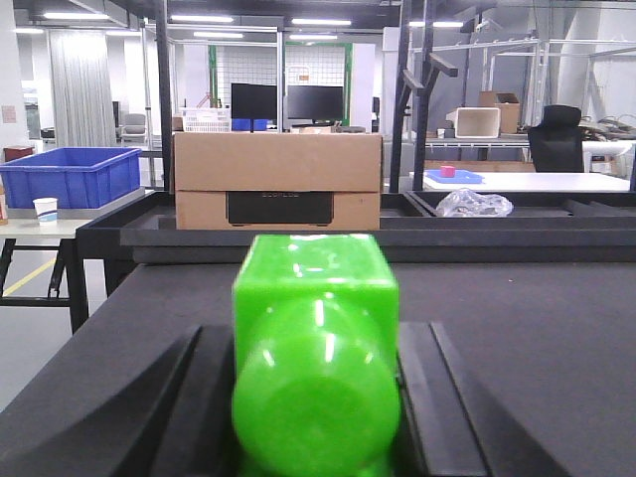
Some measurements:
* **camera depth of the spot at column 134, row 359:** 702 mm
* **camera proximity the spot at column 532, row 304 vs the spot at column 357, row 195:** the spot at column 532, row 304
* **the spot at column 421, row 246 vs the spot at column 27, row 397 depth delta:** 477 mm
